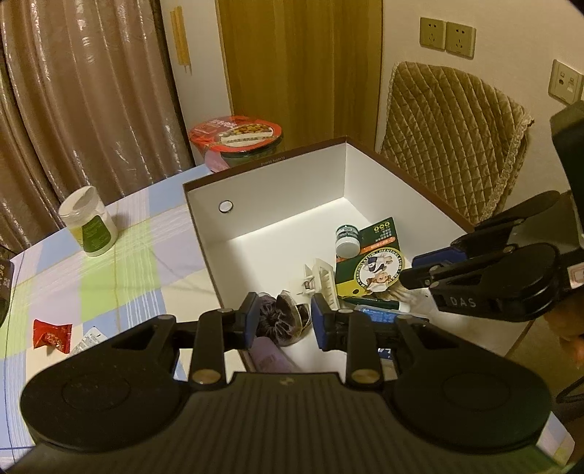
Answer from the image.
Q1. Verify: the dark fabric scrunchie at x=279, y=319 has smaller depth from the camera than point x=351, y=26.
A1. yes

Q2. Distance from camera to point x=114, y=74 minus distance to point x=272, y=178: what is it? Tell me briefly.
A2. By about 54.9 centimeters.

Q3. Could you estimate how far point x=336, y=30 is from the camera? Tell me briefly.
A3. Its depth is about 55.9 centimeters.

